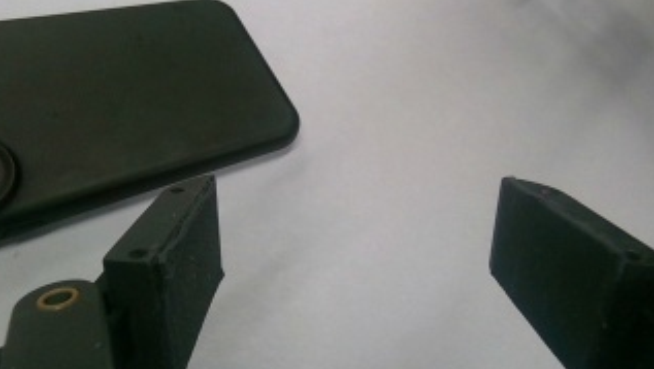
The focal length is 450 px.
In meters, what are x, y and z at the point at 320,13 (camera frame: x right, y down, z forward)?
(-0.003, -0.088, 0.233)

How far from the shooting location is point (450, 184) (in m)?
0.21

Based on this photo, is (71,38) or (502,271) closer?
(502,271)

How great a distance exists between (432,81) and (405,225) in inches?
3.56

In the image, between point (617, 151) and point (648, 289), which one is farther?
point (617, 151)

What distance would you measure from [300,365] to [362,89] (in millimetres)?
130

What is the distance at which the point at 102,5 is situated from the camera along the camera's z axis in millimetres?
186

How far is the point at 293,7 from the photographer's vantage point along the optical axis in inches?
8.98

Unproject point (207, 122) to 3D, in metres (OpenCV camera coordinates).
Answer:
(-0.044, -0.023, 0.165)

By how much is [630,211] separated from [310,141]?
186mm

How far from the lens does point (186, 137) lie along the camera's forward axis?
159 millimetres

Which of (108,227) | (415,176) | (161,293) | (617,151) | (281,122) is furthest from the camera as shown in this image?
(617,151)

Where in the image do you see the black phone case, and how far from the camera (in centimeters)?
(81, 99), 15.1 centimeters

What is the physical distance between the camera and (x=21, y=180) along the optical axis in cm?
13.1

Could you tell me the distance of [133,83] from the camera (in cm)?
16.1

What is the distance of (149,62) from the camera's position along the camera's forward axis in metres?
0.17

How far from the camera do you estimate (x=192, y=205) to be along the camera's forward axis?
0.08m

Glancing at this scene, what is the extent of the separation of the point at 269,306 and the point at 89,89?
0.10 meters
